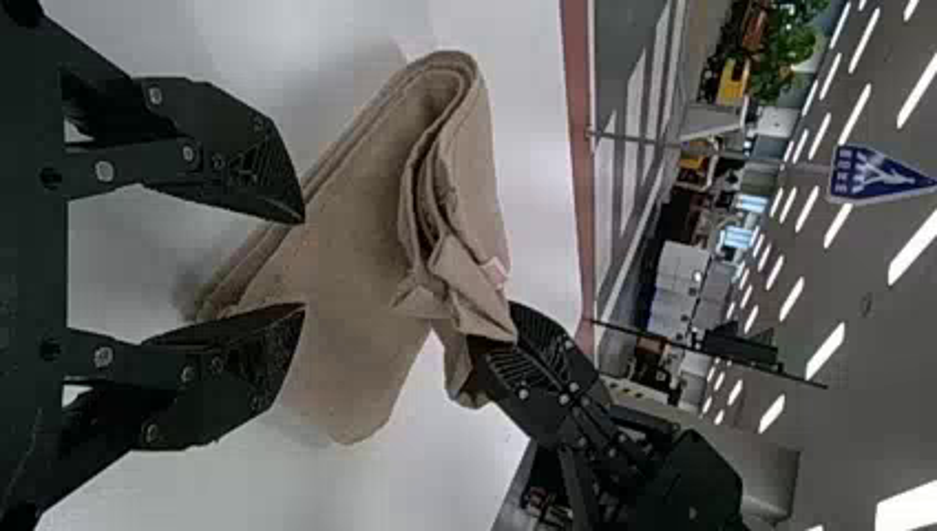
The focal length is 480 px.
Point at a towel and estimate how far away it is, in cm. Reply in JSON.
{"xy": [392, 264], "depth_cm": 30.3}
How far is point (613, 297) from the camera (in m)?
6.151
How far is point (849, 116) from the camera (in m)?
7.123
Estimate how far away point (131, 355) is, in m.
0.107
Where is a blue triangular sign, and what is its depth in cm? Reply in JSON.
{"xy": [869, 180], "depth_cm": 259.1}
